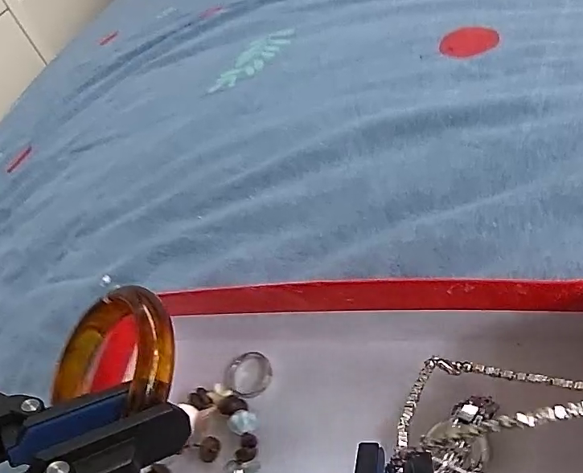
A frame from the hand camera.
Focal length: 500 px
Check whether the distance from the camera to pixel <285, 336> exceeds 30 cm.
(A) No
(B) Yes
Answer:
A
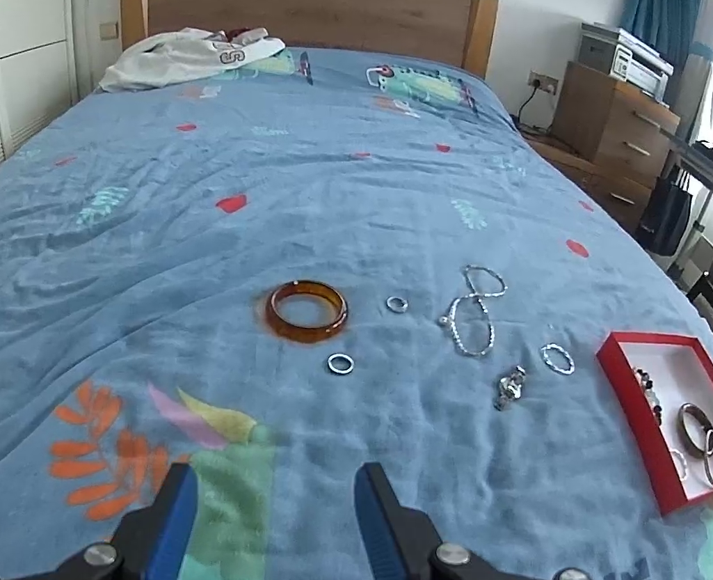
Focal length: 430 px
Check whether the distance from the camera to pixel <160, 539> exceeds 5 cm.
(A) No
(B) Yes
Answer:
B
